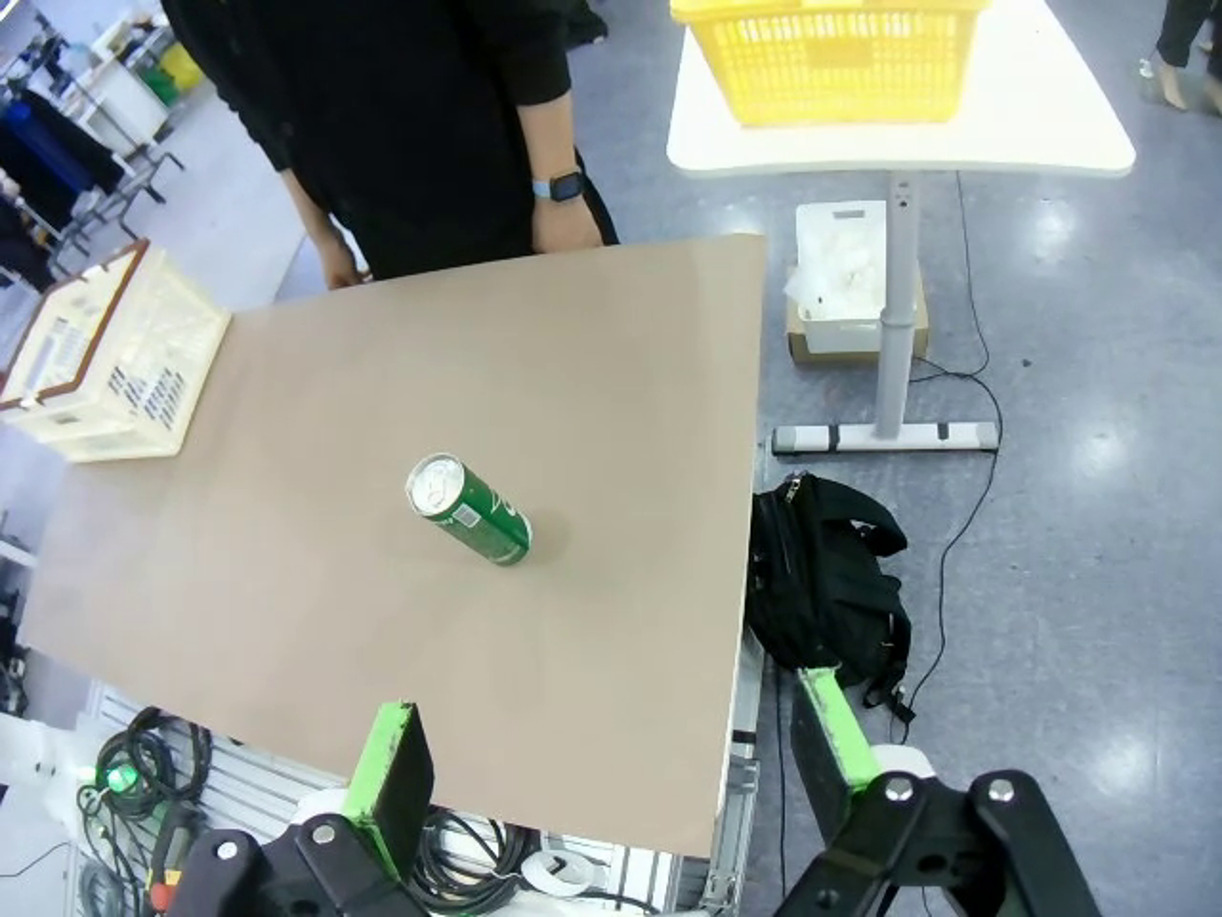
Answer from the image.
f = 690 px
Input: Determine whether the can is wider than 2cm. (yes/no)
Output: Yes
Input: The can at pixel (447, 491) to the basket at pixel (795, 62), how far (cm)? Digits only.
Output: 60.0
